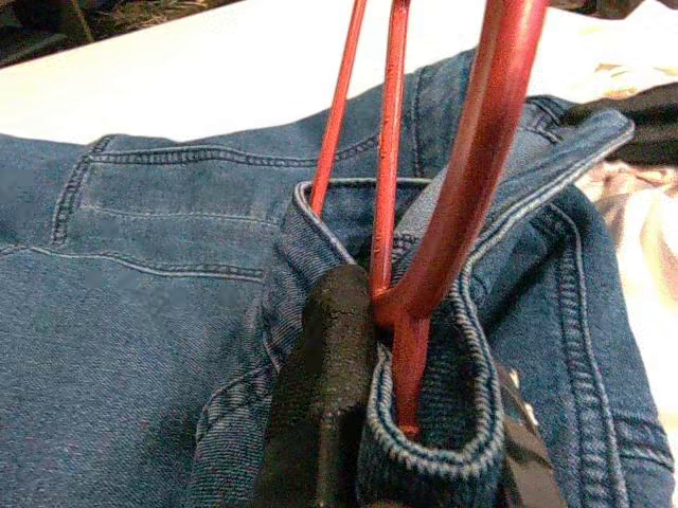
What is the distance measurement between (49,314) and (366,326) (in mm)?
157

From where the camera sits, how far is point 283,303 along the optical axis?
0.363 ft

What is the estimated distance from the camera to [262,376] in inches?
4.44

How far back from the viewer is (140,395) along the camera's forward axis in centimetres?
14.5

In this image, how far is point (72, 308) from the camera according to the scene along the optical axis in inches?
6.72

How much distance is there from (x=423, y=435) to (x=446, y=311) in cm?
1.8

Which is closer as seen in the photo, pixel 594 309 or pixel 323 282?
pixel 323 282

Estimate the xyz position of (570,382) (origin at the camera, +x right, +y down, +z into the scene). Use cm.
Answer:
(6.4, 3.6, 12.1)

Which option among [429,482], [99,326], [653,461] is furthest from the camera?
[99,326]

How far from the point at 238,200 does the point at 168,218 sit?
0.116 ft

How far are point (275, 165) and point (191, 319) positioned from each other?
0.10 metres

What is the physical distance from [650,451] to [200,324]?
147mm

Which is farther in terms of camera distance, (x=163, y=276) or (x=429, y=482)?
(x=163, y=276)

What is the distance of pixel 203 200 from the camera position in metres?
0.22

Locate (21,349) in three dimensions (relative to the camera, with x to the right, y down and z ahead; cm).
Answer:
(-11.8, 3.6, 15.8)

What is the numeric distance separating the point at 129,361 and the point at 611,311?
0.532ft

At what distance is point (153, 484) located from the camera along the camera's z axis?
0.13 m

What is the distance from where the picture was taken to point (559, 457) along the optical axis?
109mm

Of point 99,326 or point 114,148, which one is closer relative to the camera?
point 99,326

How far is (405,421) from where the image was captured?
60 millimetres

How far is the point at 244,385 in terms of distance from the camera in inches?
4.52

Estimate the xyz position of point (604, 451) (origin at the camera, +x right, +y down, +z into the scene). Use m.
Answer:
(0.066, 0.050, 0.108)

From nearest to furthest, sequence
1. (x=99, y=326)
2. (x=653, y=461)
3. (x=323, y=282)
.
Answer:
(x=323, y=282) < (x=653, y=461) < (x=99, y=326)
